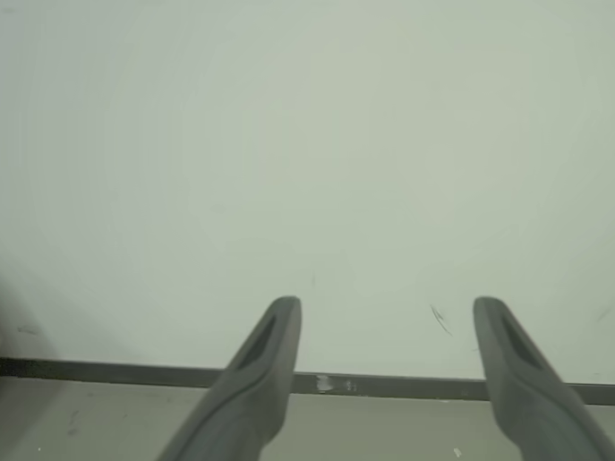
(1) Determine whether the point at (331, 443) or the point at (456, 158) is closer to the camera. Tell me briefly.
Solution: It's the point at (456, 158).
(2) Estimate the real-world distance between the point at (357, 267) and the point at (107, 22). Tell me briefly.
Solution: Close to 17 inches.
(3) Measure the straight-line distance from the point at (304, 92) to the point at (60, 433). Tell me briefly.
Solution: Estimated: 26 inches.
